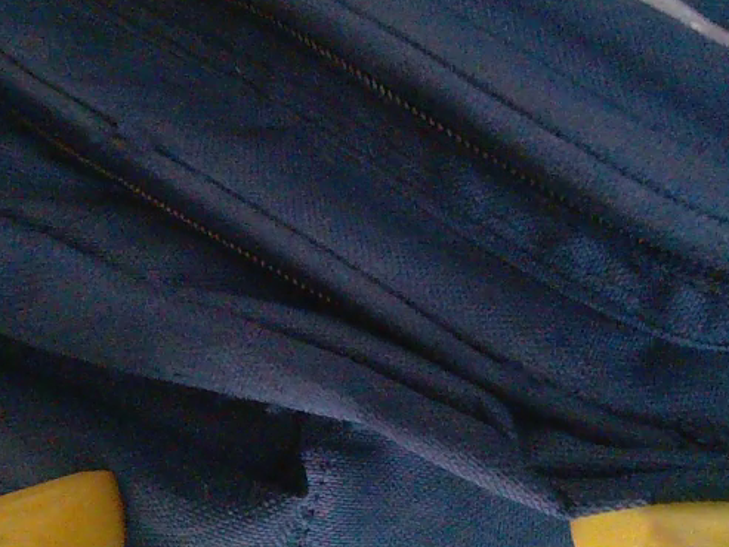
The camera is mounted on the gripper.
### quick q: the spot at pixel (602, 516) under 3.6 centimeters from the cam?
no

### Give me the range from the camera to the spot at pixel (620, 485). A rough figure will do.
8 centimeters

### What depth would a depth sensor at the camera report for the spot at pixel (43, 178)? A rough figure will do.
10 centimeters

